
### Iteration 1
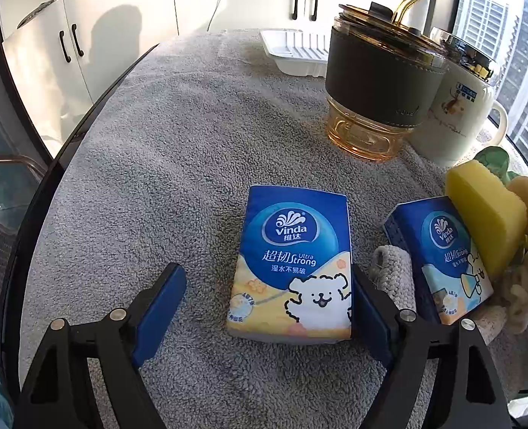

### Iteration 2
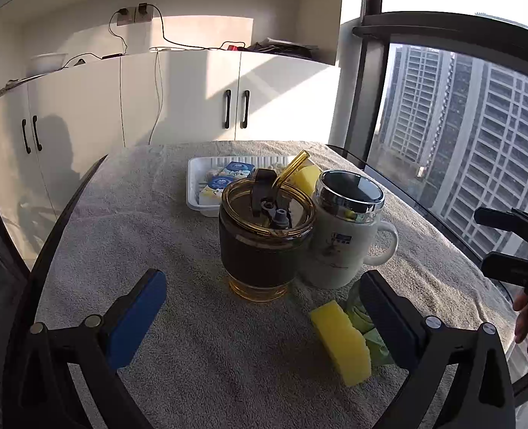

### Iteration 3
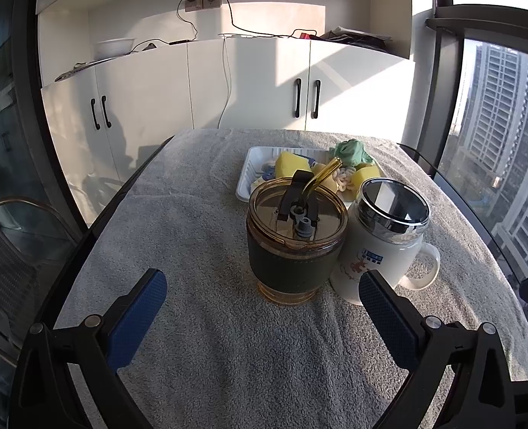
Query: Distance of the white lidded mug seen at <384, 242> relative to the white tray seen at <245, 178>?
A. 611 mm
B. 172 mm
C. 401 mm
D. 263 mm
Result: D.
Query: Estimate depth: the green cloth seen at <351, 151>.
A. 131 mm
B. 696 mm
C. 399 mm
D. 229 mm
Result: C.
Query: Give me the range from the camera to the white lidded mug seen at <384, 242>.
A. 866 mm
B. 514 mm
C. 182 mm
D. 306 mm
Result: C.
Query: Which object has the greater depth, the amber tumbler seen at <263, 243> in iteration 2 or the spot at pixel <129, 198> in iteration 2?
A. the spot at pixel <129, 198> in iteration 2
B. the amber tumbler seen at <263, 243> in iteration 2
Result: A.
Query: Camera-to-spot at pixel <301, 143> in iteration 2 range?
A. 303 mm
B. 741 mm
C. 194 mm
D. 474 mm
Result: B.
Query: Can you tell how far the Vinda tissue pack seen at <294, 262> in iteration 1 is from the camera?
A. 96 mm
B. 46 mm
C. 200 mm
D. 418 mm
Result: A.
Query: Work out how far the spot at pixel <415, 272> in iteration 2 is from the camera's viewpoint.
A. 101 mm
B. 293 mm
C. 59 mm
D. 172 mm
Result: B.
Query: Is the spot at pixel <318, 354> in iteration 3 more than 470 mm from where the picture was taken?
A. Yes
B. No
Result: B.
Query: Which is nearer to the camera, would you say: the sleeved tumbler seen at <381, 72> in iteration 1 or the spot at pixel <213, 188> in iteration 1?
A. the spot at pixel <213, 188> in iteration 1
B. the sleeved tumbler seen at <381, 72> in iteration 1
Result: B.
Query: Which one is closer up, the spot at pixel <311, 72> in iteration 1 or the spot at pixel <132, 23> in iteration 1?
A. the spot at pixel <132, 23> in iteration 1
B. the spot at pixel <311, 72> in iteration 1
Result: B.
